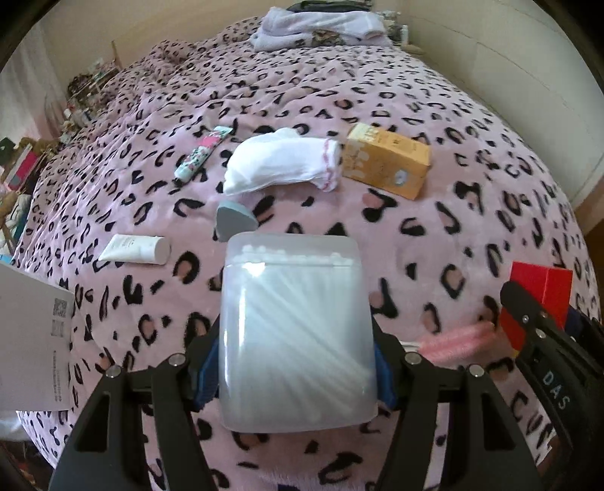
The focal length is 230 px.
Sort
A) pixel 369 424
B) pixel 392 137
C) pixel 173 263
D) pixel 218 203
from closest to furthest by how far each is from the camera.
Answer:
1. pixel 369 424
2. pixel 392 137
3. pixel 173 263
4. pixel 218 203

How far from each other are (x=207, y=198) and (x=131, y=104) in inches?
30.74

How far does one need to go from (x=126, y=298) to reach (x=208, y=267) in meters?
0.110

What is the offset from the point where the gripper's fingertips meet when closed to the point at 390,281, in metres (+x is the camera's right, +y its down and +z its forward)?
(0.080, -0.010, 0.055)

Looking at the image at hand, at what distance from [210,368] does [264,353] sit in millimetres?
22

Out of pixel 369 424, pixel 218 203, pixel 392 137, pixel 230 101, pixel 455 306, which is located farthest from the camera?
pixel 230 101

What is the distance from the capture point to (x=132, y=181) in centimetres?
29.6

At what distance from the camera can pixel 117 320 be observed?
19.6cm

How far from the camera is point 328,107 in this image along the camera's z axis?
308 millimetres

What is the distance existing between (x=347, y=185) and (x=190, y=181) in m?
0.203

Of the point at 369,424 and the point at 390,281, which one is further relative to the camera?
the point at 390,281

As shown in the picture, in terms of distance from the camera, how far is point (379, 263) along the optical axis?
19.1 centimetres

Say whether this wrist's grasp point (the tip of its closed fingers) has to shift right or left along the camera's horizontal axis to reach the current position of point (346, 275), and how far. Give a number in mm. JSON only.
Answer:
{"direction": "right", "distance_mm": 20}

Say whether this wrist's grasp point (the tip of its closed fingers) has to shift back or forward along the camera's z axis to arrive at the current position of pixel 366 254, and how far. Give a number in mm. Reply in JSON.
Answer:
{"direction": "forward", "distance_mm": 64}

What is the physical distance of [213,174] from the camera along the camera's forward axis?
271 mm

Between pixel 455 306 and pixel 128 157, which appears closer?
pixel 455 306

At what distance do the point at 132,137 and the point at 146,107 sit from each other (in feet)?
0.561

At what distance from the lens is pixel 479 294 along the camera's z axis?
171mm

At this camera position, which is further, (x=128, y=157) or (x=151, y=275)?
(x=128, y=157)

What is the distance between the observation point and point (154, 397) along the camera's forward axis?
0.052 m

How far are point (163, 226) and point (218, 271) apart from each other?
99 mm

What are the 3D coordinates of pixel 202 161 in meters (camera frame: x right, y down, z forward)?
(-0.128, -0.126, 0.284)

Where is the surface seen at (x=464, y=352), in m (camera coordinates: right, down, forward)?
(0.139, 0.082, 0.141)

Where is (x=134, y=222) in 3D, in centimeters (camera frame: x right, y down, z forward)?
(-20.9, -3.9, 24.7)

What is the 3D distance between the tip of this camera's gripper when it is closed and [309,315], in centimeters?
5.1

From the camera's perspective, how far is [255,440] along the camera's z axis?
0.141 metres

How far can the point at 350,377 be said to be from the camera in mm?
74
